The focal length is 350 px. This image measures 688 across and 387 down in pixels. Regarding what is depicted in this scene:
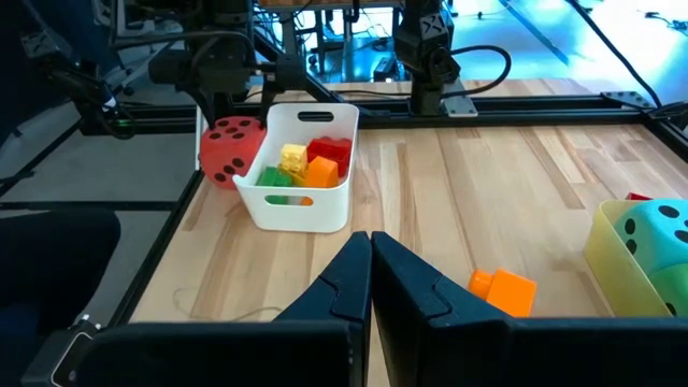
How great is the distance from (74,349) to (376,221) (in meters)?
0.33

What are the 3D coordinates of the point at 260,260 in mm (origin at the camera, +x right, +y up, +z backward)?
(-95, -83, -416)

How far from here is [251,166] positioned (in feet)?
1.49

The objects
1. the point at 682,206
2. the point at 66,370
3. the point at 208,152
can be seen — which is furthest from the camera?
the point at 208,152

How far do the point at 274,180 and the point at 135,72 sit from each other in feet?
9.99

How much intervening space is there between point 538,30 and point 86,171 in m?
3.85

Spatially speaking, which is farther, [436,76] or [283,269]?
[436,76]

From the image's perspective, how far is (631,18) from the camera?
337.9 cm

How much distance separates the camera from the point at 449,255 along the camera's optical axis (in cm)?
40.8

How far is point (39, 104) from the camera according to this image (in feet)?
8.35

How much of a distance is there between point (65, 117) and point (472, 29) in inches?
140.19

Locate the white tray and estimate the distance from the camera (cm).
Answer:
(296, 171), 48.6 cm

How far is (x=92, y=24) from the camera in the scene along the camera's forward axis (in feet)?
8.54

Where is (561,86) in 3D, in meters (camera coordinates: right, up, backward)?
(0.436, 0.206, -0.683)

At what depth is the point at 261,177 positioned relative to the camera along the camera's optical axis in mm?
470

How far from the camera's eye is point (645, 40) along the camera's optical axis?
117.16 inches

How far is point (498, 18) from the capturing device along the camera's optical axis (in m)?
3.59

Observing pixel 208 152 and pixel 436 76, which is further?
pixel 436 76
